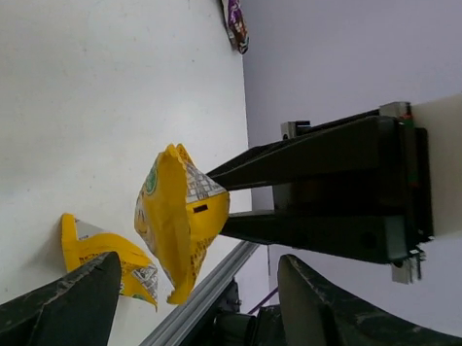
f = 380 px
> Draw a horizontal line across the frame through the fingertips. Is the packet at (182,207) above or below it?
Above
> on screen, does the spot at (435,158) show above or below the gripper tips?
Above
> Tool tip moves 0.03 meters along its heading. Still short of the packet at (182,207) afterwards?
No
